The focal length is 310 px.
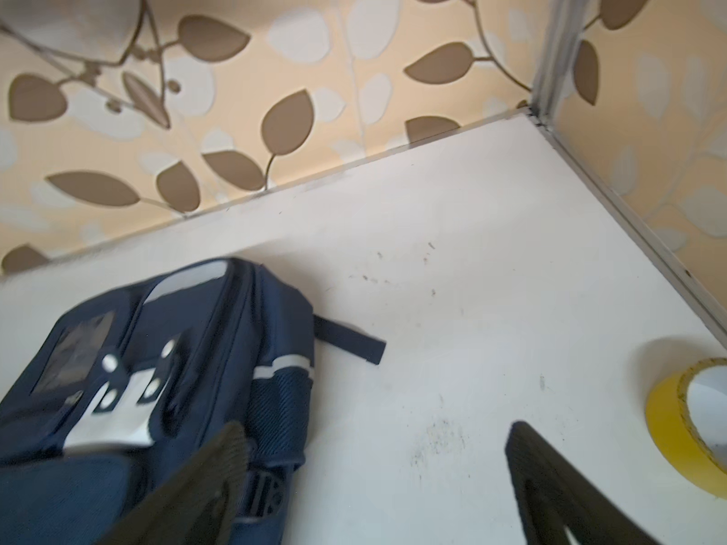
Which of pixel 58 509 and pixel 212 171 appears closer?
pixel 58 509

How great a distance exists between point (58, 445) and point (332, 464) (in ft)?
0.821

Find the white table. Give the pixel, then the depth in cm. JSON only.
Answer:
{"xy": [449, 283], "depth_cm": 38.9}

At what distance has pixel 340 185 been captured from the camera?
53.9 centimetres

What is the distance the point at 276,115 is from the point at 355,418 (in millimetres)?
429

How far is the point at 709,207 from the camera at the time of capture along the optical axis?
0.290 m

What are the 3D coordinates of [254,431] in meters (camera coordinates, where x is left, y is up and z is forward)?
(0.095, -0.131, 0.273)

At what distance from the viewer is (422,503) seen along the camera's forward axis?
0.279m

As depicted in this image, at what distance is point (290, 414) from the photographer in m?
0.271

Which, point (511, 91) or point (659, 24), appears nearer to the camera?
point (659, 24)

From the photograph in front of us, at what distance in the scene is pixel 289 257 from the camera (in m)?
0.474

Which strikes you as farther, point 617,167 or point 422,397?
point 617,167

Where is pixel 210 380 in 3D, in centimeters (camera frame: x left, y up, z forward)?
(13.5, -8.9, 27.5)

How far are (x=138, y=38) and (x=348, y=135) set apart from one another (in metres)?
0.301

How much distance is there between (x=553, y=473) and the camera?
0.076 m

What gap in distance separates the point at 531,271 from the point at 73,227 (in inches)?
28.23

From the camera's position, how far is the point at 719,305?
30.4cm

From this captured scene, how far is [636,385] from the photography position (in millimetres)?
286
